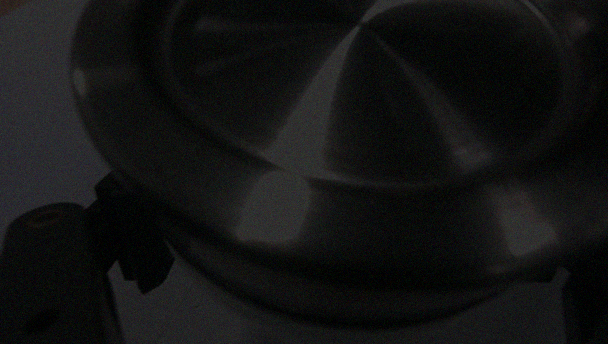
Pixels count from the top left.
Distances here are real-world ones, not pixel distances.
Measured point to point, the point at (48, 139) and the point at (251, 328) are 7.6 inches apart.
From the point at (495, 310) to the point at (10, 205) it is 11.3 inches.
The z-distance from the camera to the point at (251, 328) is 6.1 inches.
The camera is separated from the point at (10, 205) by 7.5 inches.
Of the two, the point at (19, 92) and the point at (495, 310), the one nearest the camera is the point at (495, 310).
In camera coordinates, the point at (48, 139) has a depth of 8.5 inches.
